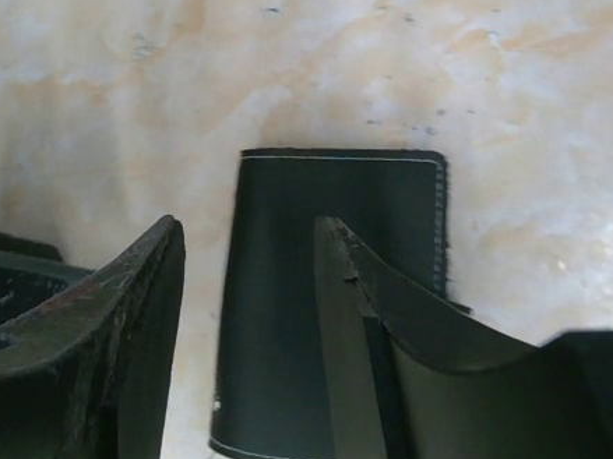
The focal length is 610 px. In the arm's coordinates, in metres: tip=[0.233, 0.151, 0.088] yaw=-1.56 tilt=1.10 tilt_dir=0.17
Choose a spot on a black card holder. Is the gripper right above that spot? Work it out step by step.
Black card holder: at (379, 189)
Spot straight below the gripper: (320, 241)
Gap right in the picture ~ 0.024 m
Gap up in the picture ~ 0.017 m
Picture right, in the arm's axes = (cos(yaw), sin(yaw)) = (cos(-1.56), sin(-1.56)) = (0.011, -1.000)
Picture up, in the arm's axes = (-sin(yaw), cos(yaw)) = (1.000, 0.011)
Move = gap right * picture right + gap up * picture up = 0.024 * (0.011, -1.000) + 0.017 * (1.000, 0.011) = (0.017, -0.024) m
Goal = tip + move = (0.233, 0.151) + (0.017, -0.024) = (0.250, 0.127) m
Distance to move = sqrt(0.017**2 + (-0.024)**2) = 0.029 m
Lined up (within 0.02 m)? 0.029 >= 0.02, so no
